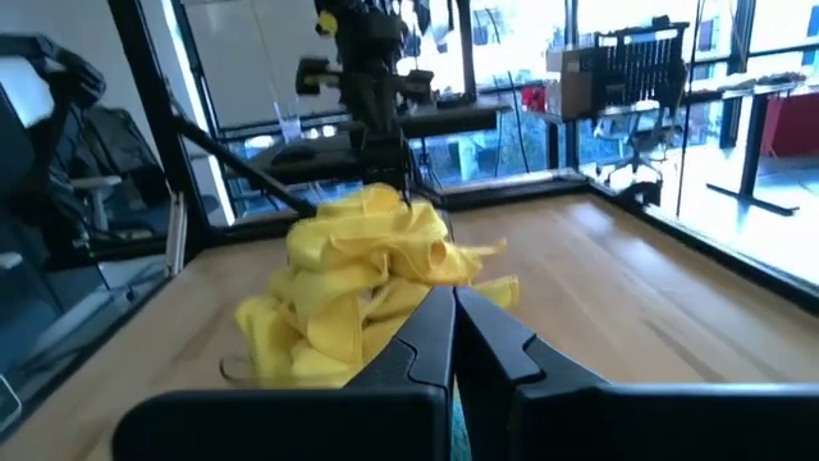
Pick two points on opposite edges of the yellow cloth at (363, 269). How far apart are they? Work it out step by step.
True size ≈ 18.1 cm
Opposite edges: (251, 359), (436, 211)
Apparent size = √((436 - 251)² + (359 - 211)²) = 237 px
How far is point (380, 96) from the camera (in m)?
0.527
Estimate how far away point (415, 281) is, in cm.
29.5
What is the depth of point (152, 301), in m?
0.580
